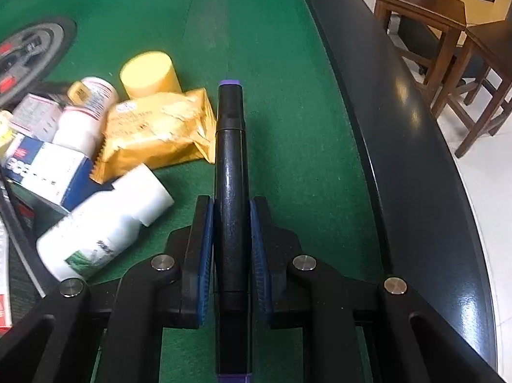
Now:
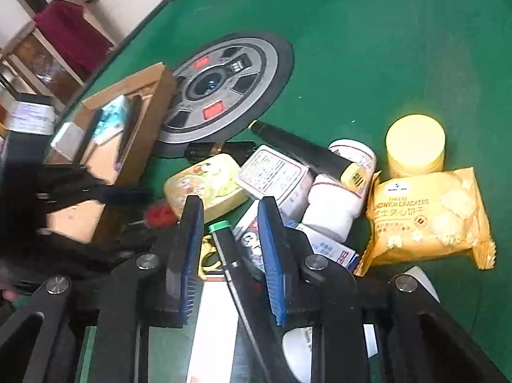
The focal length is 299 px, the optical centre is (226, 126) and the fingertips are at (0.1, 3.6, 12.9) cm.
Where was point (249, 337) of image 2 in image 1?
[14, 246]
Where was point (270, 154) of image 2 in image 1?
[32, 99]
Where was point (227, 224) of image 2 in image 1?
out of view
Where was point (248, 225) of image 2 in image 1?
[12, 154]
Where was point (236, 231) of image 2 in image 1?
[3, 160]
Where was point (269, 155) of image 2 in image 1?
[31, 100]
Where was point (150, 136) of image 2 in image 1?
out of view
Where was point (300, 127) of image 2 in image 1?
[64, 80]
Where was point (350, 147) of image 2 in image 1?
[92, 82]
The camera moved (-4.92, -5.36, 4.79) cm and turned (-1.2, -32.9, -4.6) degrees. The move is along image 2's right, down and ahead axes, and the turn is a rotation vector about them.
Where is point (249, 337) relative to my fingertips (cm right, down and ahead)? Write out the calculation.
Match in image 1: (14, 246)
Lens distortion: too large to triangulate
Depth by eye ≈ 12.6 cm
Right of the camera ≈ 1.2 cm
Down from the camera ≈ 10.9 cm
From the fingertips = (right, down, depth) − fingertips = (1.2, 10.9, 12.6) − (0.1, 3.6, 12.9) = (1.1, 7.3, -0.3) cm
Between the fingers? no
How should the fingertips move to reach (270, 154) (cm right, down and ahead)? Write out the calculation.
Match in image 1: (32, 99)
Lens distortion: too large to triangulate
Depth by eye ≈ 20.8 cm
Right of the camera = (x − centre x) × depth ÷ focal length = (270 − 226) × 20.8 ÷ 299 = 3.1 cm
Down from the camera = (y − centre y) × depth ÷ focal length = (154 − 126) × 20.8 ÷ 299 = 1.9 cm
From the fingertips = (right, down, depth) − fingertips = (3.1, 1.9, 20.8) − (0.1, 3.6, 12.9) = (3.0, -1.7, 7.9) cm
Between the fingers? no
